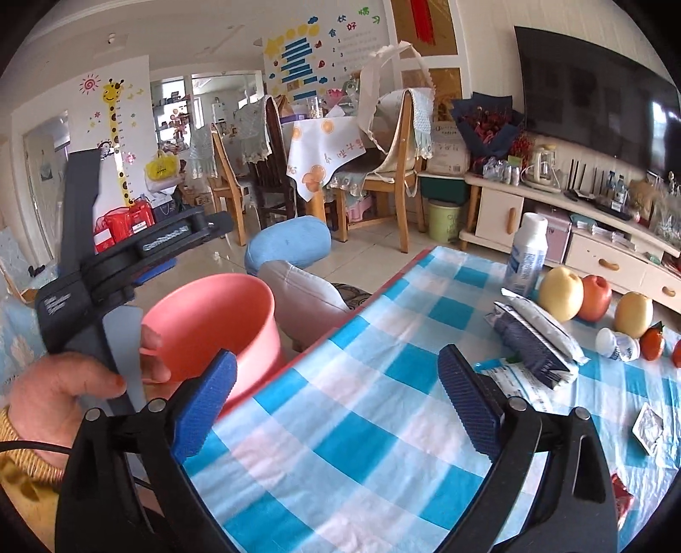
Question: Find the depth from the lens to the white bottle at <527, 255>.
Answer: ~29.6 centimeters

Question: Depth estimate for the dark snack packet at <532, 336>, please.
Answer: ~21.2 centimeters

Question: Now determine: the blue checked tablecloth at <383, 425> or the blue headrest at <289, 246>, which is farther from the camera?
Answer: the blue headrest

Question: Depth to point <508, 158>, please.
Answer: ~110.4 centimeters

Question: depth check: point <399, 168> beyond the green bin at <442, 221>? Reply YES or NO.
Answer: NO

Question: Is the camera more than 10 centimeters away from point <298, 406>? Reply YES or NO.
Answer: YES

